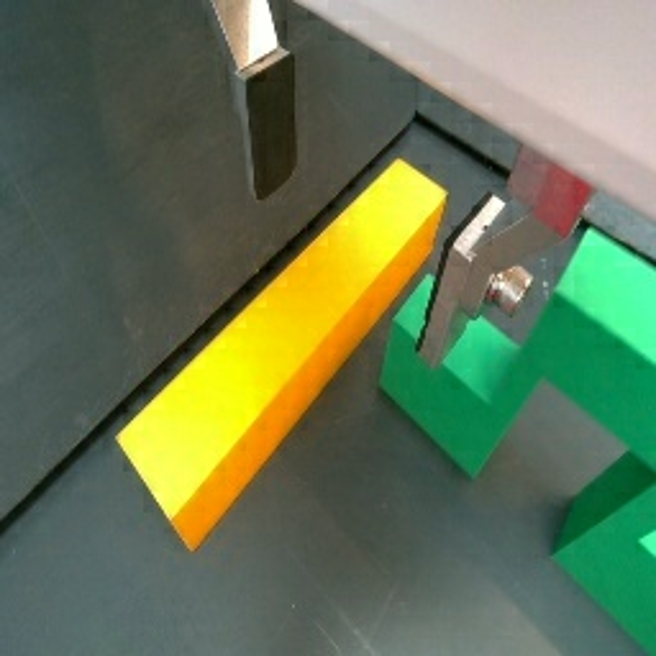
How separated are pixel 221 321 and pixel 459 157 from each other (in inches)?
8.49

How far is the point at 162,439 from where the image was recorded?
0.16 m

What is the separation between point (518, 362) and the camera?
0.480ft

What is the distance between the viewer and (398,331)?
0.616 feet

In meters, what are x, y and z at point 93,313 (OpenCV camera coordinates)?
(-0.109, -0.006, 0.192)

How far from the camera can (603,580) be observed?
0.546 feet

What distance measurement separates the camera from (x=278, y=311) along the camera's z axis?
196 millimetres

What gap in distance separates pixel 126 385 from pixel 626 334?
20.6cm

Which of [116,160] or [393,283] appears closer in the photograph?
[116,160]

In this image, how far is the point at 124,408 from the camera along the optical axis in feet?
0.69

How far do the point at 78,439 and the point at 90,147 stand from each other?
4.10 inches

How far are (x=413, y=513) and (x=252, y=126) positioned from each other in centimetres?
14.6

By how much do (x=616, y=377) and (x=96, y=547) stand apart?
208 mm

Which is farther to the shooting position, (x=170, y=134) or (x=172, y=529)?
(x=170, y=134)

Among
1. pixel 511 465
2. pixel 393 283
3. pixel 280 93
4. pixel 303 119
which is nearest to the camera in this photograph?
pixel 280 93

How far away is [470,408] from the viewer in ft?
0.58

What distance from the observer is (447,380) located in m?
0.18

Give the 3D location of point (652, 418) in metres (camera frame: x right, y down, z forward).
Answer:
(0.100, 0.020, 0.120)

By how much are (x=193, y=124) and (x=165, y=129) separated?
0.02 m

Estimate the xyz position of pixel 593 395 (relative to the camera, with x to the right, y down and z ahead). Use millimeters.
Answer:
(90, 16, 131)

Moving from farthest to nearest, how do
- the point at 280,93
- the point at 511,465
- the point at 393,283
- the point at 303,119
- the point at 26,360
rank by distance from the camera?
the point at 303,119 → the point at 393,283 → the point at 511,465 → the point at 26,360 → the point at 280,93

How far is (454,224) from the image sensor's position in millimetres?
285

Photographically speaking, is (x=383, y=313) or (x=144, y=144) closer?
(x=144, y=144)
